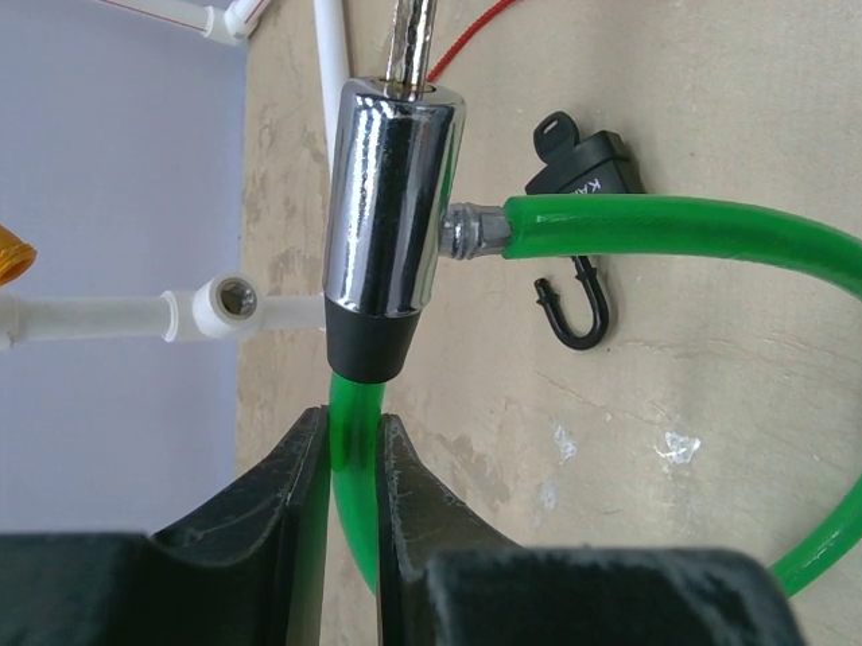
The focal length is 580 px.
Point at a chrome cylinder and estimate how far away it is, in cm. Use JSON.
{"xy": [402, 131], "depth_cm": 8.9}
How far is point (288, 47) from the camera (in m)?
0.60
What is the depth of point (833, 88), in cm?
24.5
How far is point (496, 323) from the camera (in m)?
0.39
